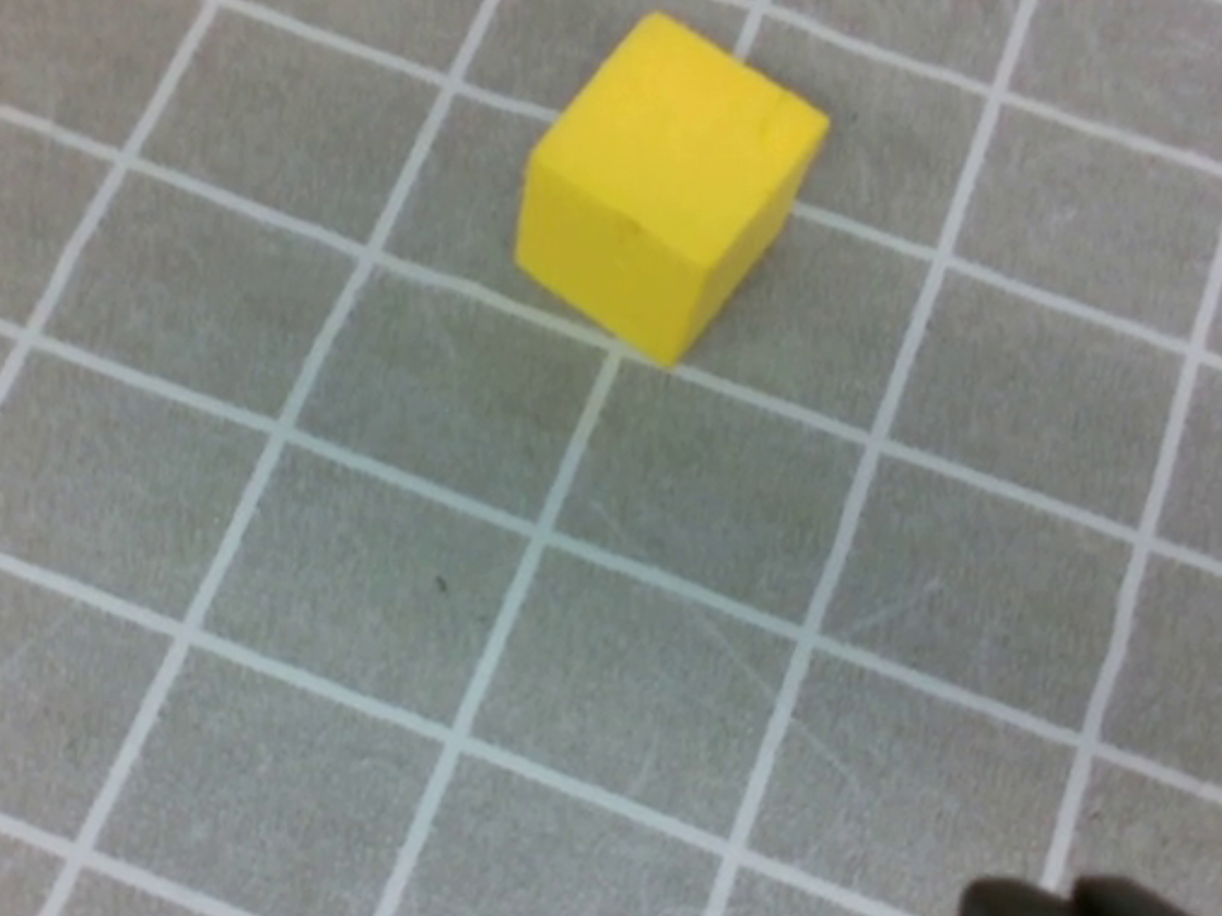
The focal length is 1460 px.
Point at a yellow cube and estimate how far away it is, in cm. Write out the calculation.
Location: (673, 181)
Edge pixels: (576, 310), (743, 62)
Size in the image = √((743 - 576)² + (310 - 62)²) = 299 px
Real size ≈ 4.9 cm
Distance from the camera = focal length × real size / size in the image = 1460 × 4.9 / 299 = 23.9 cm
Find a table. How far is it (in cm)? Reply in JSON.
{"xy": [196, 712], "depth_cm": 24.0}
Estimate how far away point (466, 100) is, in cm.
27.9
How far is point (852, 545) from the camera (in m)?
0.254
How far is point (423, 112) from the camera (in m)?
0.277
